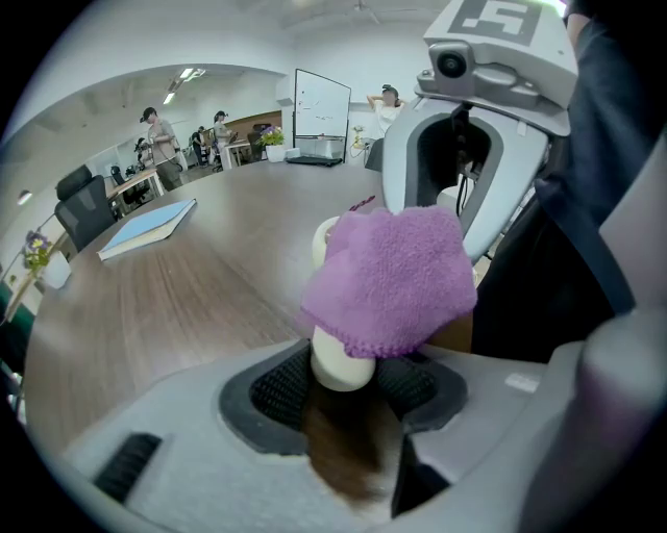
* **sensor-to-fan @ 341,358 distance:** 6 cm
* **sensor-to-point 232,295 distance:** 13 cm
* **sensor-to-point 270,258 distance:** 17 cm
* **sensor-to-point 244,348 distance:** 10 cm
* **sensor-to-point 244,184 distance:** 35 cm
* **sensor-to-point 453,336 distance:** 11 cm
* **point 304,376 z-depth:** 6 cm
